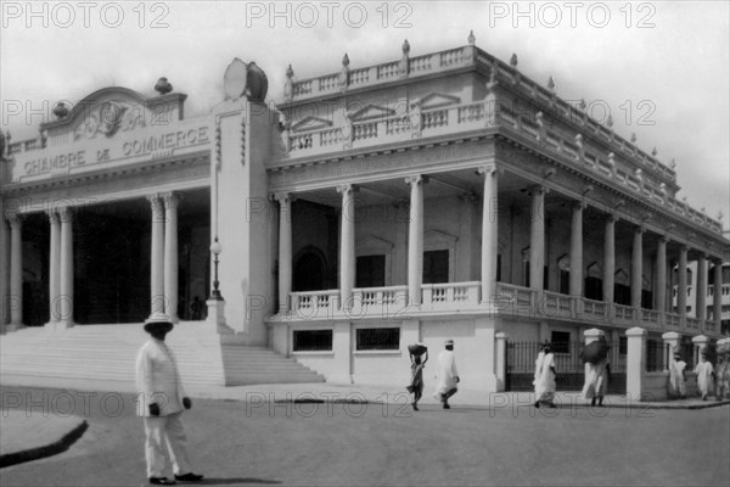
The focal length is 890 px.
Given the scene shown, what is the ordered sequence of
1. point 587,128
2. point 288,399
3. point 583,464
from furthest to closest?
point 587,128, point 288,399, point 583,464

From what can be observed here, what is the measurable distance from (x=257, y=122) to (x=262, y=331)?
691 centimetres

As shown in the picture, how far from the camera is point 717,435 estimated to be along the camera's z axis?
14977 millimetres

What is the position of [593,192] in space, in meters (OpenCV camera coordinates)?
(8.17, -1.81, 31.80)

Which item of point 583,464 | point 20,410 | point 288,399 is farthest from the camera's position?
point 288,399

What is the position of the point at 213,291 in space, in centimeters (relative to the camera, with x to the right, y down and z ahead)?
(-470, 149, 2756)

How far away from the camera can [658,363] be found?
24.4 m

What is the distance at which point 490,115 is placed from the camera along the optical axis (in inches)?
1005

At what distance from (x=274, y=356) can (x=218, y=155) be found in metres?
6.96

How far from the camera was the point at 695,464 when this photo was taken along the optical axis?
35.0ft

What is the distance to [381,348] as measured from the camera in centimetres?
2747

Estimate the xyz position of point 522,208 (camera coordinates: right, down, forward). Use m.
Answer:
(5.79, -1.27, 32.62)

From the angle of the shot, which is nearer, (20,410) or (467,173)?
(20,410)

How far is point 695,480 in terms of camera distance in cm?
948

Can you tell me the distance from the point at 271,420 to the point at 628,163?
109 feet

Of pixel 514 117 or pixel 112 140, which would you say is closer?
pixel 514 117

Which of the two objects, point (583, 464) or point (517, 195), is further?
point (517, 195)

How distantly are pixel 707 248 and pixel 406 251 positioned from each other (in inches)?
787

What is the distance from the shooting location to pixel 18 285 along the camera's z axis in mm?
36188

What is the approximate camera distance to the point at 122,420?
591 inches

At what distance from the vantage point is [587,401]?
70.4 feet

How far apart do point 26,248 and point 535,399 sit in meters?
29.5

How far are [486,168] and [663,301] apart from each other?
1808 cm
